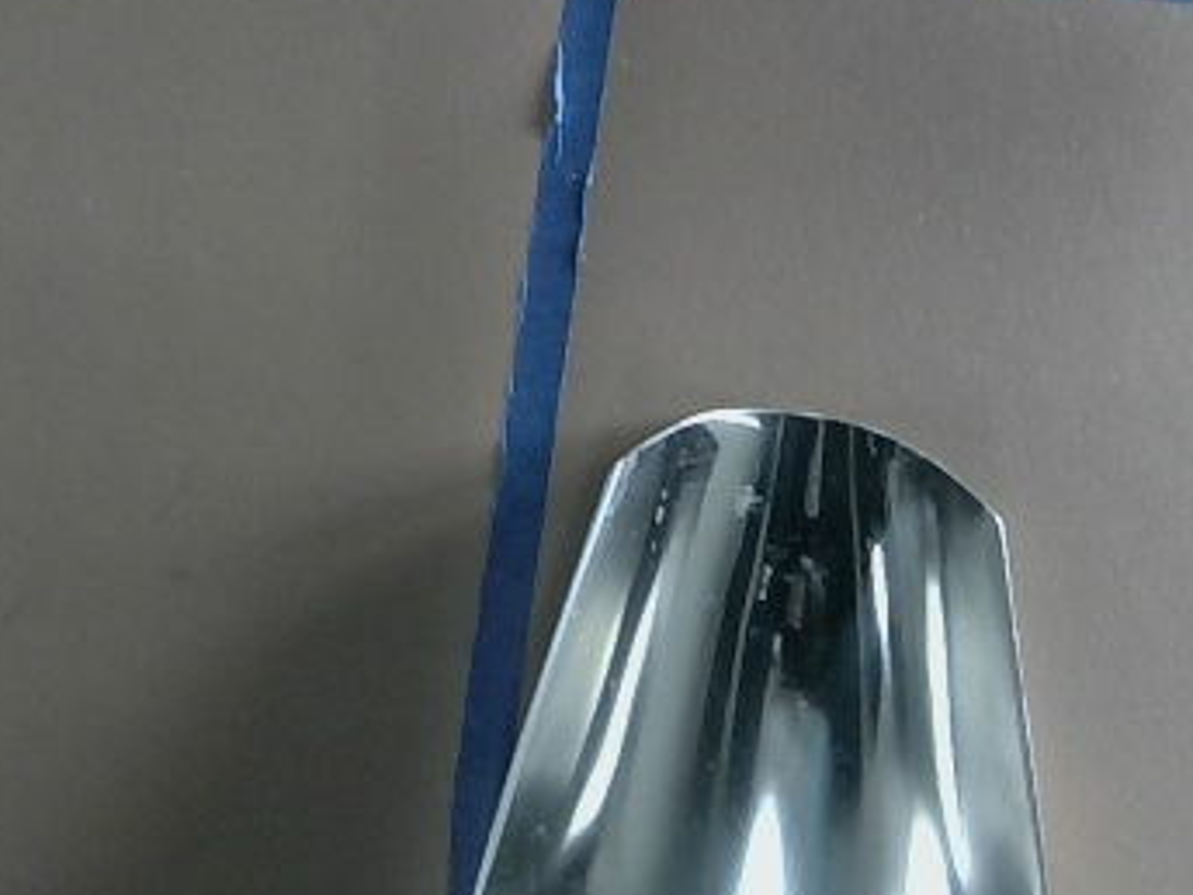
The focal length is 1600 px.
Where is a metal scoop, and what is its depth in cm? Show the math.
Position in the image: (761, 816)
Opposite edges: (511, 761), (1031, 761)
Span in the image = 1031 - 511 = 520 px
Physical span ≈ 9.3 cm
Depth = focal length · physical span / span in the image = 1600 · 9.3 / 520 = 28.6 cm
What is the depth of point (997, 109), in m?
0.306
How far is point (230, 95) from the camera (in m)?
0.306
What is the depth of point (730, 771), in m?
0.276
